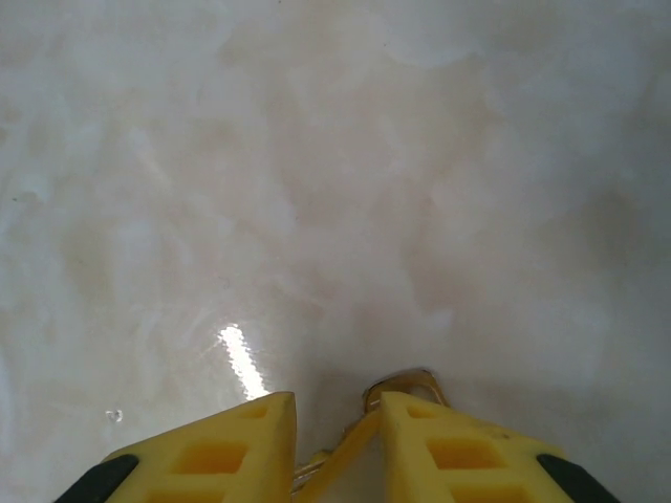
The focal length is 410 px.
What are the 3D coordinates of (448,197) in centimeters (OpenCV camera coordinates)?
(2.8, -1.4, 10.2)

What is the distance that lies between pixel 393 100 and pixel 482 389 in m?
0.075

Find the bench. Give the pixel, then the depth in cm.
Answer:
(316, 157), 11.0 cm

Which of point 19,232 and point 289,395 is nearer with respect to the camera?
point 289,395

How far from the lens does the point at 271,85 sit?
0.114 m

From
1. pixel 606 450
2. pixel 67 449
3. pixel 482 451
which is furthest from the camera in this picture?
pixel 67 449

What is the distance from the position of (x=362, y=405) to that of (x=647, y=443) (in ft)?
0.204

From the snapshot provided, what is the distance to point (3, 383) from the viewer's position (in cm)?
12.2

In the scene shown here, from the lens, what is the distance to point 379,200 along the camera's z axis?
4.14 inches

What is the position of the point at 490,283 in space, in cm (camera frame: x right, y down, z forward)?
(3.7, 0.7, 9.8)

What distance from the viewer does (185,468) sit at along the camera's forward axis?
66 mm

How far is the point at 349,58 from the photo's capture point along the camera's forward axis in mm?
111

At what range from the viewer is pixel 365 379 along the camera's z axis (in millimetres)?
101

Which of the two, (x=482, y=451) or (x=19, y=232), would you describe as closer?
(x=482, y=451)

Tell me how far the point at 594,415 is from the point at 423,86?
8.8 cm

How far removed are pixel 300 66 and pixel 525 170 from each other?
2.58 inches

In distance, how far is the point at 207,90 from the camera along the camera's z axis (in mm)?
118

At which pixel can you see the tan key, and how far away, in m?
(409, 379), 0.099 m

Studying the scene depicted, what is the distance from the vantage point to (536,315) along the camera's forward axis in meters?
0.095
